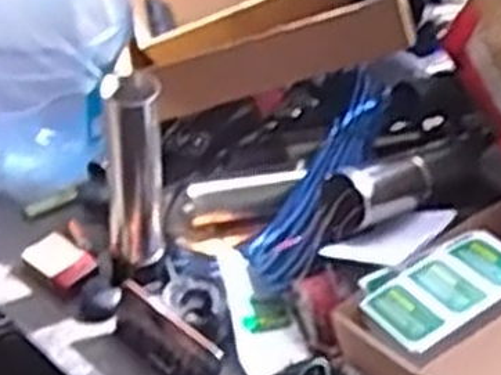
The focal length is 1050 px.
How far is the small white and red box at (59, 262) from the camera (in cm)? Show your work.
Endpoints: (34, 242), (84, 280)
Physical size ≈ 8.1 cm
Apparent size = √((84 − 34)² + (280 − 242)²) = 63 px
Depth = focal length × physical size / apparent size = 1050 × 8.1 / 63 = 135.0 cm
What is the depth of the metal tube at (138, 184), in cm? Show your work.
Endpoints: (133, 70), (139, 271)
Physical size ≈ 23.9 cm
Apparent size = √((139 − 133)² + (271 − 70)²) = 201 px
Depth = focal length × physical size / apparent size = 1050 × 23.9 / 201 = 124.9 cm
